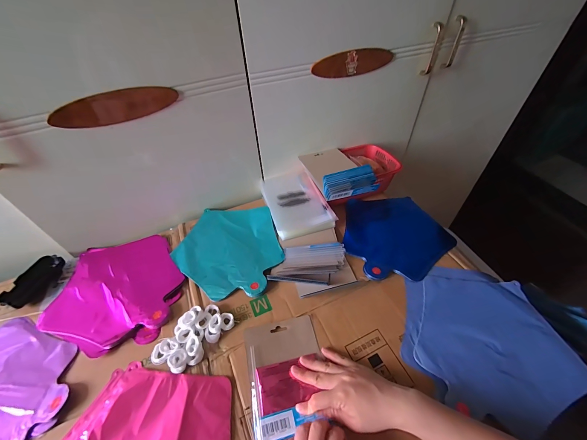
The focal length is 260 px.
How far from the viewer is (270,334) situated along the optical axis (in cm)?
43.0

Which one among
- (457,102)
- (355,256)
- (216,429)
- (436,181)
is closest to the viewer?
(216,429)

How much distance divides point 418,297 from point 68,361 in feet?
1.980

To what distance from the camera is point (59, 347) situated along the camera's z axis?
1.439 feet

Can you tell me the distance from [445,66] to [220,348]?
82.1 centimetres

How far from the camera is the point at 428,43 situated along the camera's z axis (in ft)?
1.949

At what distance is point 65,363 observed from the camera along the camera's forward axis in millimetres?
418

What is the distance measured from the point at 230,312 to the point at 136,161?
0.396m

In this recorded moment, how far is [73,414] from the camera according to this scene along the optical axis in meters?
0.372

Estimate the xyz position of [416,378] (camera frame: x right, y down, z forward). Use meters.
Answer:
(0.185, 0.240, 0.391)

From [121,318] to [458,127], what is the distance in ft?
4.598

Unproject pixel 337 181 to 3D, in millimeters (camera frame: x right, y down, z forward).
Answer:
(92, -81, 547)

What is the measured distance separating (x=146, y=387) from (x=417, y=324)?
43.8 centimetres

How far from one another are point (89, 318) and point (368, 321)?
0.500 meters

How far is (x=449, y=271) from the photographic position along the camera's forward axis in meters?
0.513

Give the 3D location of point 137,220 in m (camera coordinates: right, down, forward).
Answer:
(-0.367, 0.002, 0.607)

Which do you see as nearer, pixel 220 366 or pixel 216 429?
pixel 216 429

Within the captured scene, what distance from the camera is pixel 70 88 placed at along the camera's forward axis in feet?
2.637

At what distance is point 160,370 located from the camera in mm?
401

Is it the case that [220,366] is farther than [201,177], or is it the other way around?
[201,177]

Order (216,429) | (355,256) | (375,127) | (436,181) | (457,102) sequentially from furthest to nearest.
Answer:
(436,181), (457,102), (375,127), (355,256), (216,429)

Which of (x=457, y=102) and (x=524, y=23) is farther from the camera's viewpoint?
(x=457, y=102)

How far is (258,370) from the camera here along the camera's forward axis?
39.2cm
